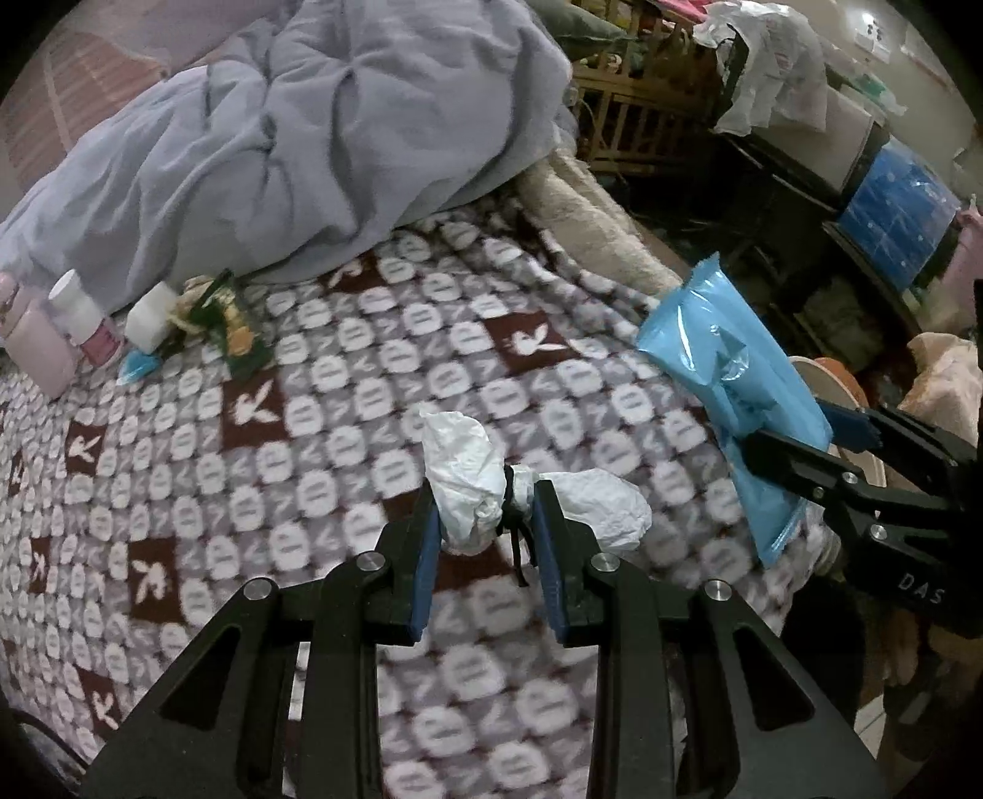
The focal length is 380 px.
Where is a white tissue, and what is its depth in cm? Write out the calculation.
Position in the image: (462, 461)
Opposite edges: (458, 412), (473, 554)
Apparent size = sqrt((473 - 458)**2 + (554 - 412)**2) = 143 px
True size ~ 4.4 cm
Distance = focal length * true size / apparent size = 380 * 4.4 / 143 = 11.7 cm
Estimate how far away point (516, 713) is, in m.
0.126
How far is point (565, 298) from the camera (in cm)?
26.5
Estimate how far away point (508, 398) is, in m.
0.224
